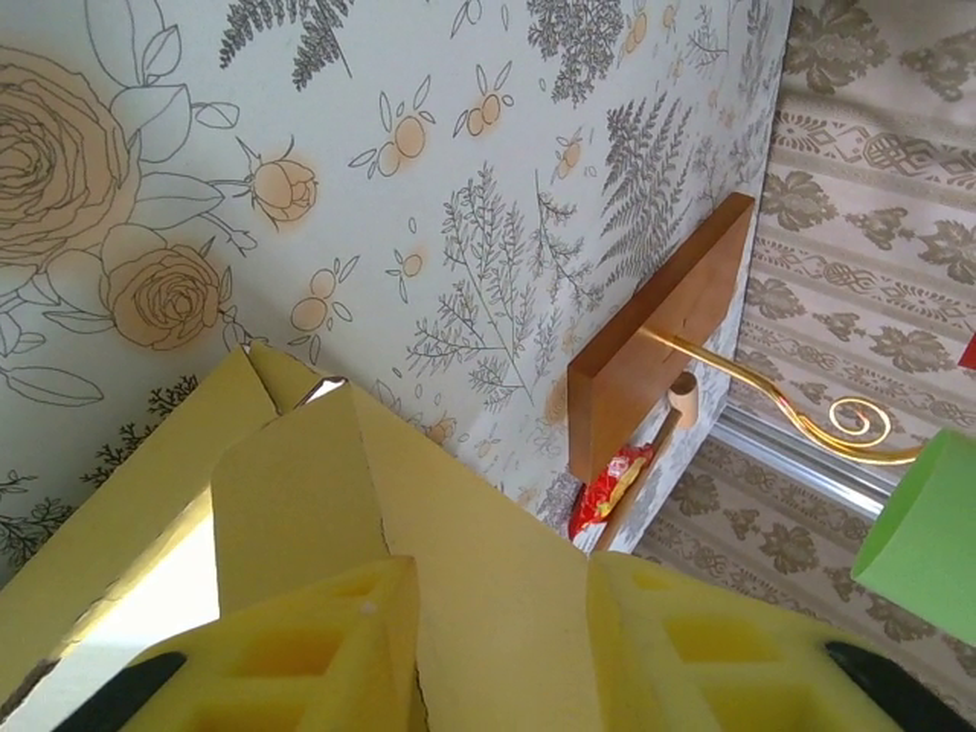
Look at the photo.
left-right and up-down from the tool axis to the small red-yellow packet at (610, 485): right by 88 mm / down by 212 mm
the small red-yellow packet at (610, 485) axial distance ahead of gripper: 305 mm
